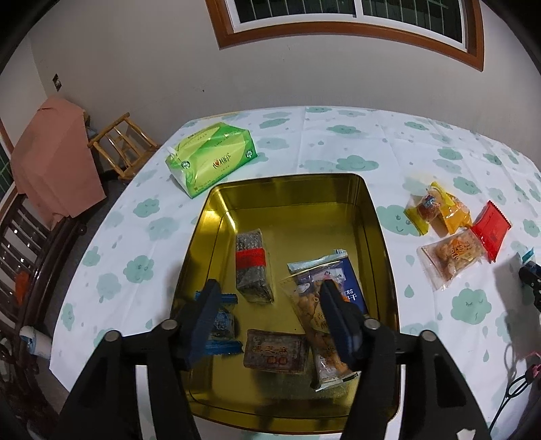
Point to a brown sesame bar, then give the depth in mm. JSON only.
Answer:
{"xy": [276, 352], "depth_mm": 143}

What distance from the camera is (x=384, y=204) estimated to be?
0.240 metres

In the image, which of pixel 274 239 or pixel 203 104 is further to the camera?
pixel 203 104

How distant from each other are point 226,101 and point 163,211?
42.36 inches

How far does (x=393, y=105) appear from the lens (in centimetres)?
85.6

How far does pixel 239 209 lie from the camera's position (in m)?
0.265

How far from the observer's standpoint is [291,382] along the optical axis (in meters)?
0.144

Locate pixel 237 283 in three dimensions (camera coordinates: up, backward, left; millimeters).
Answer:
(-45, -173, 27)

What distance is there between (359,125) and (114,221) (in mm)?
541

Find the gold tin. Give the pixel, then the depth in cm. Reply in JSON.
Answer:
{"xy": [369, 217], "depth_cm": 19.2}

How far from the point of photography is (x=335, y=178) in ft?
0.711

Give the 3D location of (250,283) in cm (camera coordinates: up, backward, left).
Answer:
(-4.4, -17.1, 1.6)

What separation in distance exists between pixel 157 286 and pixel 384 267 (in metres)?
0.249

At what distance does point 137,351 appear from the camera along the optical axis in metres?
0.058

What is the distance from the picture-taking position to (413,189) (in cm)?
24.6

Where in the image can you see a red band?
(250, 258)

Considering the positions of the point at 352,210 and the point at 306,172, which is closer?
the point at 352,210

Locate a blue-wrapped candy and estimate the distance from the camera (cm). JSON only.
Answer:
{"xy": [221, 325], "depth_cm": 16.4}

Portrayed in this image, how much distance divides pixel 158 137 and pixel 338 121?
1.479 m

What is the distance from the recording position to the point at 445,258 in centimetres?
16.6

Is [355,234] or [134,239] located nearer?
[355,234]
